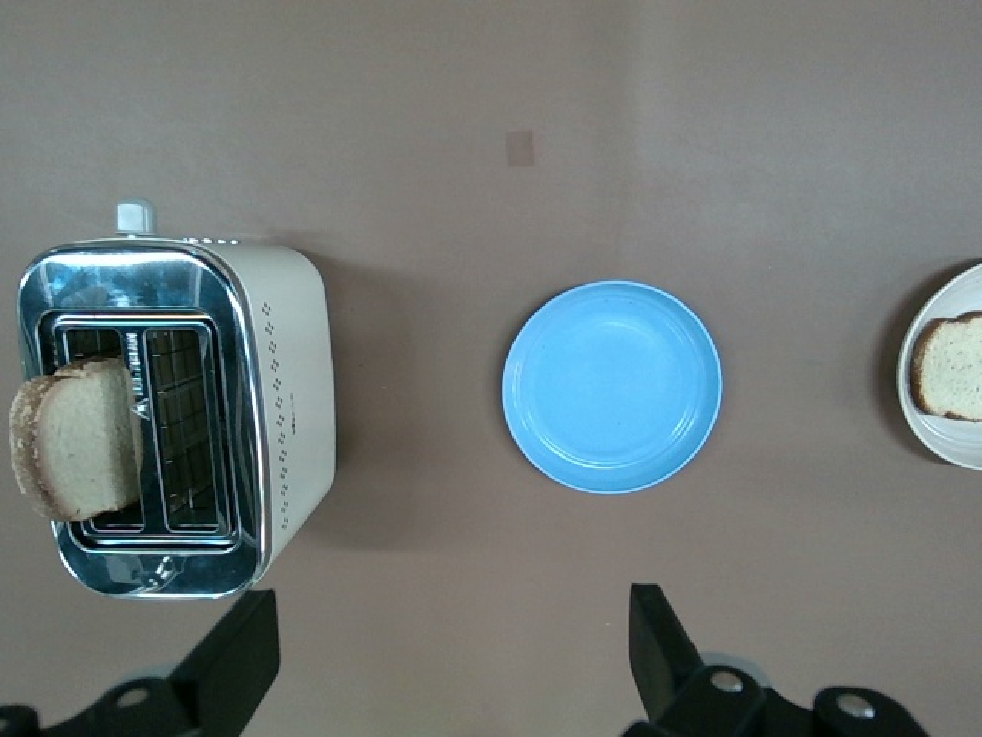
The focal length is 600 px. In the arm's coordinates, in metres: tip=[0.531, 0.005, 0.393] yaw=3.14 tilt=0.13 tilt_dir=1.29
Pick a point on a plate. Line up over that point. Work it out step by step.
Plate: pixel (611, 387)
Where the gripper would land: (500, 350)
Error right in the image ≈ 0.103 m
Error up in the image ≈ -0.036 m
Image right, in the arm's axes = (cos(yaw), sin(yaw)) = (cos(3.14), sin(3.14)) = (-1.000, 0.002)
Image up, in the arm's axes = (-sin(yaw), cos(yaw)) = (-0.002, -1.000)
Move = error right × image right + error up × image up = 0.103 × (-1.000, 0.002) + (-0.036) × (-0.002, -1.000) = (-0.103, 0.036) m
Goal = tip + move = (0.531, 0.005) + (-0.103, 0.036) = (0.428, 0.041) m
Distance to move = √((-0.103)² + 0.036²) = 0.109 m
Lined up before moving (within 0.02 m)? 0.109 ≥ 0.02, so no
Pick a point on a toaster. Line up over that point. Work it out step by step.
Toaster: pixel (217, 326)
Where the gripper would land: (500, 350)
Error right in the image ≈ -0.173 m
Error up in the image ≈ 0.050 m
Image right, in the arm's axes = (cos(yaw), sin(yaw)) = (cos(3.14), sin(3.14)) = (-1.000, 0.002)
Image up, in the arm's axes = (-sin(yaw), cos(yaw)) = (-0.002, -1.000)
Move = error right × image right + error up × image up = -0.173 × (-1.000, 0.002) + 0.050 × (-0.002, -1.000) = (0.173, -0.050) m
Goal = tip + move = (0.531, 0.005) + (0.173, -0.050) = (0.704, -0.045) m
Distance to move = √(0.173² + (-0.050)²) = 0.180 m
Lined up before moving (within 0.02 m)? 0.180 ≥ 0.02, so no
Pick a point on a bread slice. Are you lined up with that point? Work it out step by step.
Bread slice: pixel (77, 449)
Where the gripper would land: (500, 350)
Error right in the image ≈ -0.260 m
Error up in the image ≈ -0.023 m
Image right, in the arm's axes = (cos(yaw), sin(yaw)) = (cos(3.14), sin(3.14)) = (-1.000, 0.002)
Image up, in the arm's axes = (-sin(yaw), cos(yaw)) = (-0.002, -1.000)
Move = error right × image right + error up × image up = -0.260 × (-1.000, 0.002) + (-0.023) × (-0.002, -1.000) = (0.260, 0.022) m
Goal = tip + move = (0.531, 0.005) + (0.260, 0.022) = (0.791, 0.027) m
Distance to move = √(0.260² + 0.022²) = 0.261 m
Lined up (within 0.02 m)? 0.261 ≥ 0.02, so no
